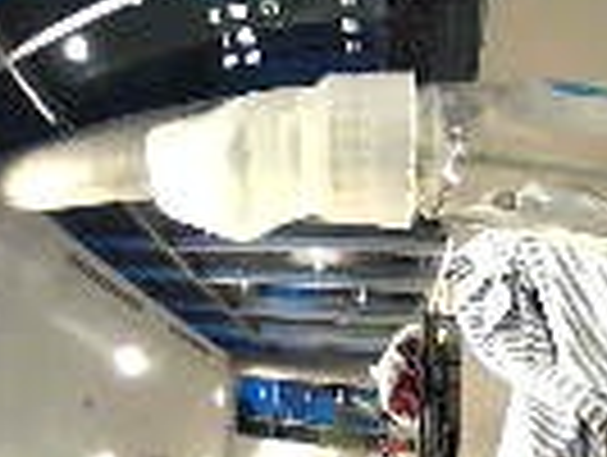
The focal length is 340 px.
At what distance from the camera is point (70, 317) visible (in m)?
3.43

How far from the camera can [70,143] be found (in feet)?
7.18

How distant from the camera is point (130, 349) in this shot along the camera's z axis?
4.23 meters

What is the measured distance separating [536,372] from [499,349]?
0.165 ft

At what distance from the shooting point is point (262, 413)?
645.7 cm

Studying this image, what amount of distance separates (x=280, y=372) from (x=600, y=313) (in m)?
6.58

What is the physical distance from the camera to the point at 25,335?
9.288ft

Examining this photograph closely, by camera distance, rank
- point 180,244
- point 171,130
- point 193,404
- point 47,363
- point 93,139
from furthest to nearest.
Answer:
point 193,404 > point 180,244 > point 47,363 > point 93,139 > point 171,130

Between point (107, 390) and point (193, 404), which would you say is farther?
point (193, 404)

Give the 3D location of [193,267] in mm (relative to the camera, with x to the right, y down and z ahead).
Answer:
(-1458, 487, 4513)

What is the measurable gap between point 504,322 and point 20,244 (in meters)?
4.02

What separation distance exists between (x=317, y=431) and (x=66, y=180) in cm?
603.3

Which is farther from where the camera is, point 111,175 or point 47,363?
point 47,363

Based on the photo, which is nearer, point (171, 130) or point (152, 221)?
point (171, 130)

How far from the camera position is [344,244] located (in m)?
3.70

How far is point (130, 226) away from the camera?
4.13 meters

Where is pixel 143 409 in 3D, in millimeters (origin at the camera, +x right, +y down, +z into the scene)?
(-2314, 2452, 4245)

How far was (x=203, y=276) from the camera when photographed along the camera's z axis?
4.43m

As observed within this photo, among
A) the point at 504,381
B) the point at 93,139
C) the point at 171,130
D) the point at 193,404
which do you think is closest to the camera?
the point at 171,130

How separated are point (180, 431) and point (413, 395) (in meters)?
4.86

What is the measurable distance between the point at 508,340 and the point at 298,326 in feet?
18.77

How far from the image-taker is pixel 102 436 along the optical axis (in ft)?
11.38

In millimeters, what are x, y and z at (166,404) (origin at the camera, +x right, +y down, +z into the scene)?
(-2158, 2615, 4708)
